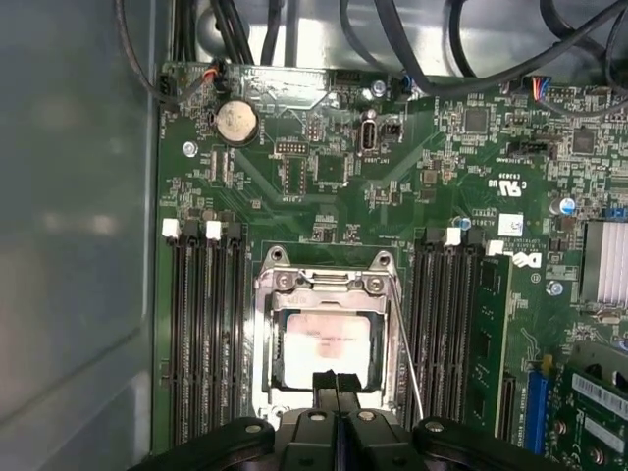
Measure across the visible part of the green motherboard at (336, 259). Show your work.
True size ~ 22.7 cm
Edges: (156, 258), (582, 262)
Size in pixels = sqrt((582 - 156)**2 + (262 - 258)**2) = 426 px
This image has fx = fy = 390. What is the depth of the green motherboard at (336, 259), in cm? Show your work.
Distance from the camera = focal length * true size / size in pixels = 390 * 22.7 / 426 = 20.8 cm
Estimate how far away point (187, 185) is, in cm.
20.1
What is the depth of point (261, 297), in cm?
20.3
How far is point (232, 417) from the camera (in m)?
0.208
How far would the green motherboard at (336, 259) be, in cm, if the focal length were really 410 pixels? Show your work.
Distance from the camera = focal length * true size / size in pixels = 410 * 22.7 / 426 = 21.8 cm
